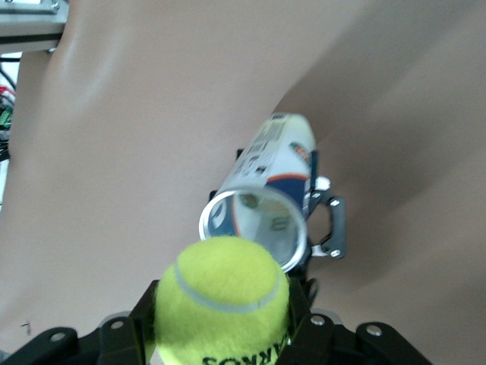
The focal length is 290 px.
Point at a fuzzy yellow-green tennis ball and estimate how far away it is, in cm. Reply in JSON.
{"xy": [222, 298], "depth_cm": 11.3}
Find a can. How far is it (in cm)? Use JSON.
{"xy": [260, 203], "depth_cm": 23.2}
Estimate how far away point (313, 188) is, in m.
0.263
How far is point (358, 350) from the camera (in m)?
0.101
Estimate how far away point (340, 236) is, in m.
0.265
